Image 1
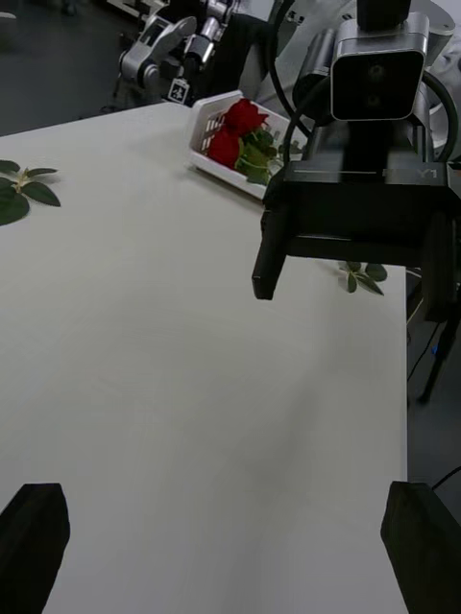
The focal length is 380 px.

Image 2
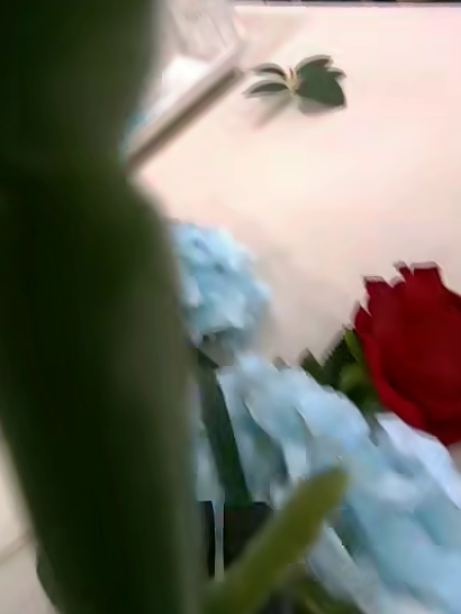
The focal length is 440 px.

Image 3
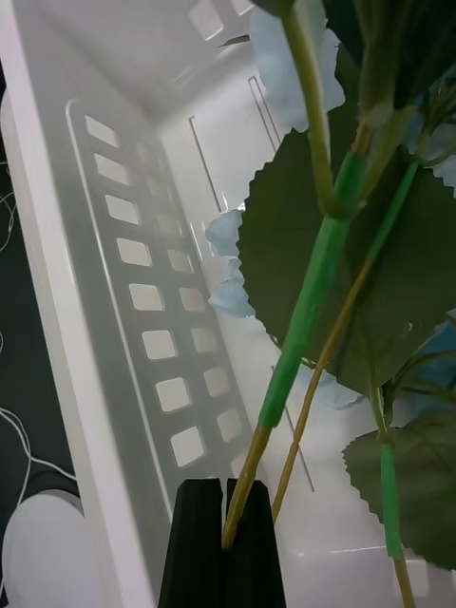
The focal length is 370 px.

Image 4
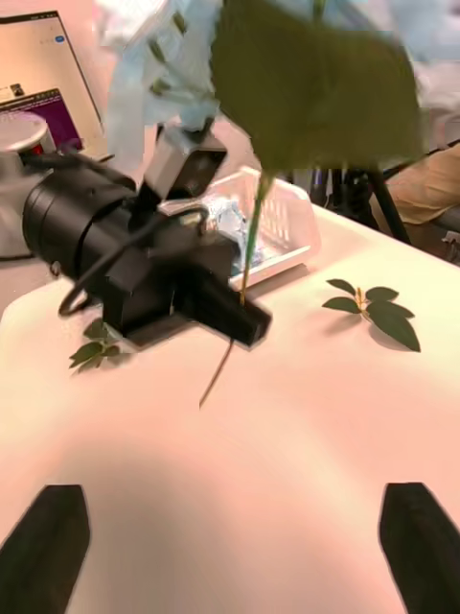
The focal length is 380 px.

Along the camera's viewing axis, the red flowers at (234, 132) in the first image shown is 0.746 m out.
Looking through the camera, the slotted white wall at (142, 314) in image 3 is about 0.187 m away.
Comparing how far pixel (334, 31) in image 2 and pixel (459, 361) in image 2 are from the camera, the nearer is pixel (459, 361) in image 2.
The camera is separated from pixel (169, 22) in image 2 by 0.783 m.
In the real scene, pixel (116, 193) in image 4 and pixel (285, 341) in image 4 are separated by 0.312 m, point to point.
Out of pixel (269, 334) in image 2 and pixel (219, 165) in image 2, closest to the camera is pixel (269, 334) in image 2.
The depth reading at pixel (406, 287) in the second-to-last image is 0.135 m.
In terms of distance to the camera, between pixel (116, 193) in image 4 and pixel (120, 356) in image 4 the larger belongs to pixel (120, 356) in image 4.
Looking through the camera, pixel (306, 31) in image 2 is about 0.619 m away.
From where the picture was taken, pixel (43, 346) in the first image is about 0.357 m away.
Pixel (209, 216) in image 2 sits 0.471 m from the camera.
